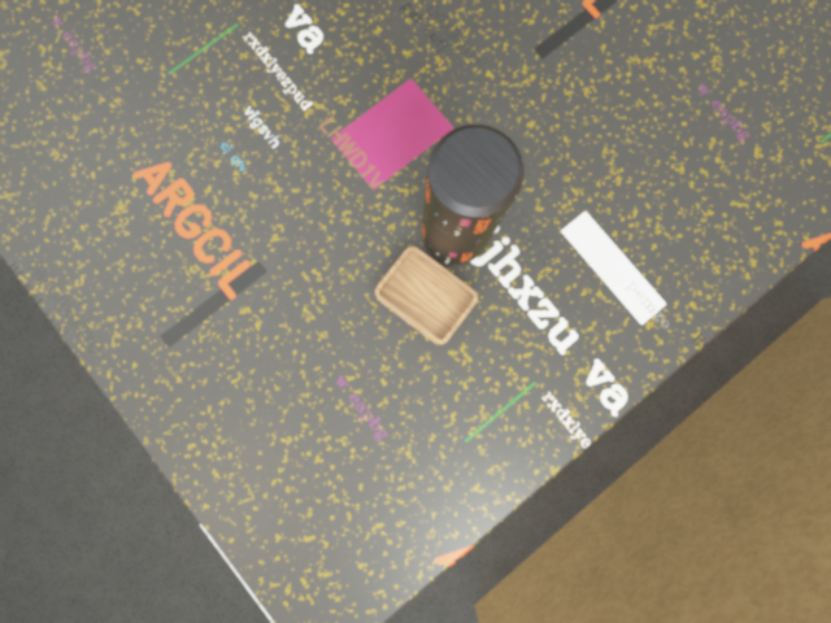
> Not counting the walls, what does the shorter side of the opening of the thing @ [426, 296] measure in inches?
1.7
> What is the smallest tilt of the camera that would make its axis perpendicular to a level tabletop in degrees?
7
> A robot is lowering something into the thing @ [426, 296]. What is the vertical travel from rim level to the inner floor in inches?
0.4
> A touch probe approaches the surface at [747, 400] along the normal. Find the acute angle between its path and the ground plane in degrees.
0
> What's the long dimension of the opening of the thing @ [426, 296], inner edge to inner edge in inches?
2.4
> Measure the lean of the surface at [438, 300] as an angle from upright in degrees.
90
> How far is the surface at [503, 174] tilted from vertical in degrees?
90
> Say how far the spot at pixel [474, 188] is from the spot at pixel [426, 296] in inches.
5.5
